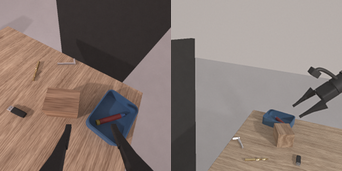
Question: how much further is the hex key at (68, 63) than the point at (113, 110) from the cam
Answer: 71mm

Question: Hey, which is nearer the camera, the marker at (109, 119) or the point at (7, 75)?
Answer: the marker at (109, 119)

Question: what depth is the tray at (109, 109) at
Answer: 261mm

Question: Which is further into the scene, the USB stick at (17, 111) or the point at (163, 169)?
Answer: the point at (163, 169)

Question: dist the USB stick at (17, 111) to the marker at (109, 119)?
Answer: 232mm

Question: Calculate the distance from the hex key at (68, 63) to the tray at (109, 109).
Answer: 206mm

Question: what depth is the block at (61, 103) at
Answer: 201mm

